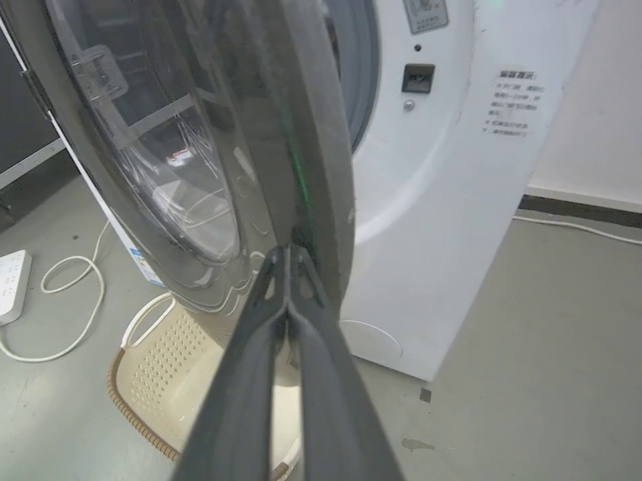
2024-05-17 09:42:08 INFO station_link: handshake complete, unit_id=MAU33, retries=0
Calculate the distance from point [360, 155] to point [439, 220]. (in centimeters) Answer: 9.8 centimeters.
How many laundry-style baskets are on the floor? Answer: Just one
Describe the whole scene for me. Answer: A white front-loading machine stands on a grey floor with its round door swung open toward the camera. Dark gripper fingers reach up to the edge of the door, and a cream basket with a brown rim sits underneath. A white power strip with a cord lies on the floor to the left.
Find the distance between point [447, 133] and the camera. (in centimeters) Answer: 28.2 centimeters.
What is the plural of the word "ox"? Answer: Oxen
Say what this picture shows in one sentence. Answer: A gripper is at the open round door of a white front-loading washing machine, with a cream basket on the floor below.
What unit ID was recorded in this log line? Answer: The unit ID recorded is MAU33.
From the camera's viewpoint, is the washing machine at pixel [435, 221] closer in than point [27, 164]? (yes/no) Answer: Yes.
